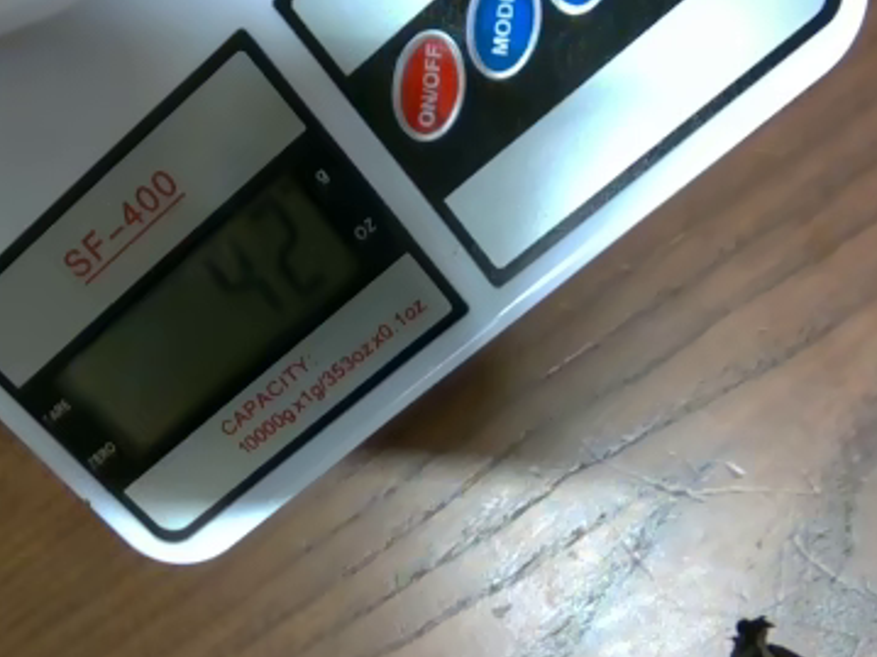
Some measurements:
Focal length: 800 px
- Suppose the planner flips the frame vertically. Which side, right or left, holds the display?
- Left
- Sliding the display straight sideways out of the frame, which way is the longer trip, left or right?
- Right
